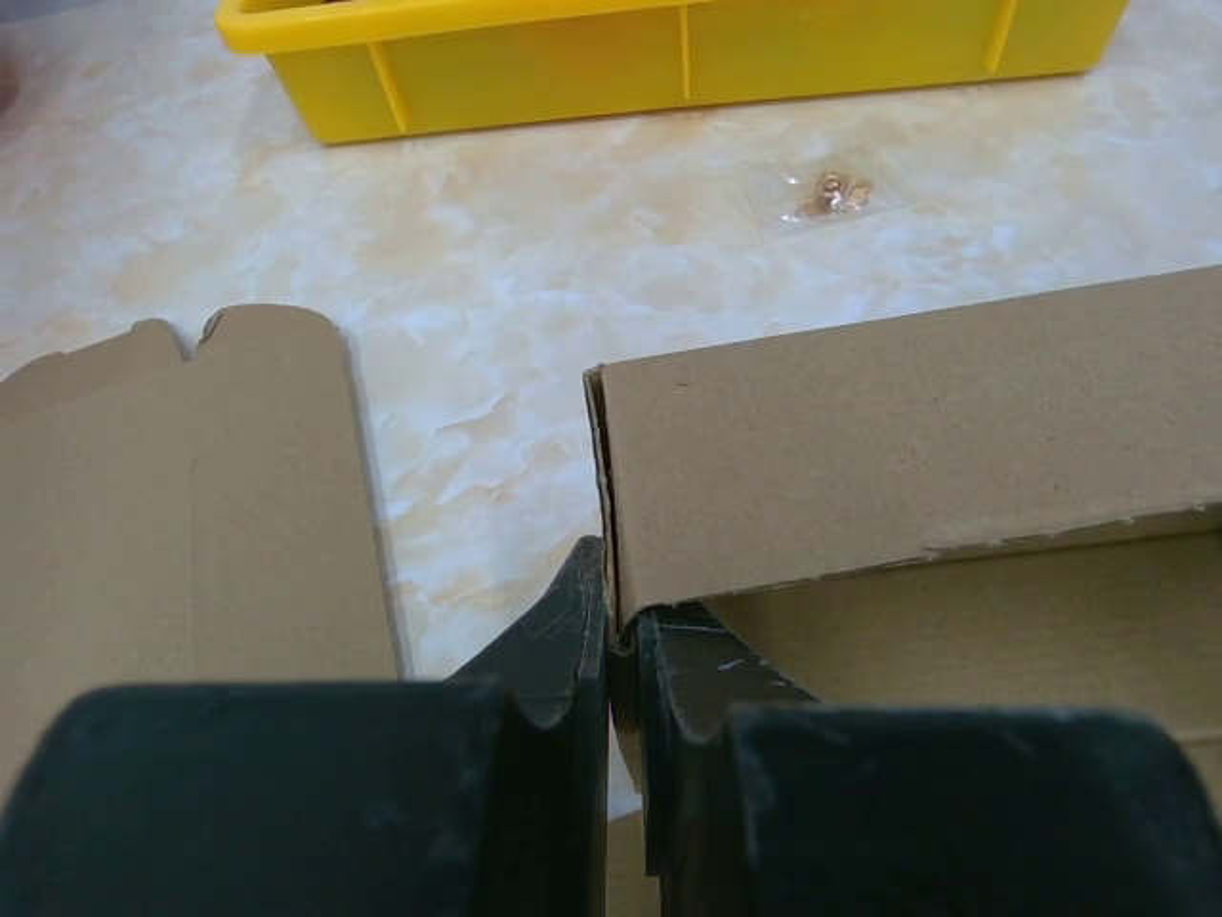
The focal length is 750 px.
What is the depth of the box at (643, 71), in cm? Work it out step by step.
Actual size ≈ 33.1 cm
Edge pixels: (275, 71), (1077, 71)
Size in the image = 1077 − 275 = 802 px
Depth = focal length × actual size / size in the image = 750 × 33.1 / 802 = 31.0 cm
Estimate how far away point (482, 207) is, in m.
0.304
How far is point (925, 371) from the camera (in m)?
0.115
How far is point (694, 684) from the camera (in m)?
0.076
